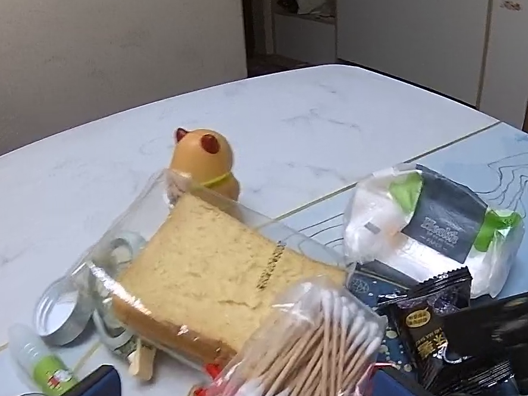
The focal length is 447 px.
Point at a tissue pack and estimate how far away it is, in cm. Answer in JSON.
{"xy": [431, 231], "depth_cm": 25.7}
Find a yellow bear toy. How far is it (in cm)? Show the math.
Position in the image: (205, 160)
Opposite edges: (171, 157), (232, 167)
Apparent size = √((232 − 171)² + (167 − 157)²) = 62 px
True size ≈ 3.9 cm
Distance from the camera = focal length × true size ÷ apparent size = 447 × 3.9 ÷ 62 = 28.1 cm
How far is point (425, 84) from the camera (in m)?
2.069
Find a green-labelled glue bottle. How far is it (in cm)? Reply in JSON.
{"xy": [44, 362], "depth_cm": 21.3}
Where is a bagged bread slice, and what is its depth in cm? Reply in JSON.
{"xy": [217, 279], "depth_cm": 21.6}
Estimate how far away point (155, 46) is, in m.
1.125
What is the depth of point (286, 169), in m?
0.377
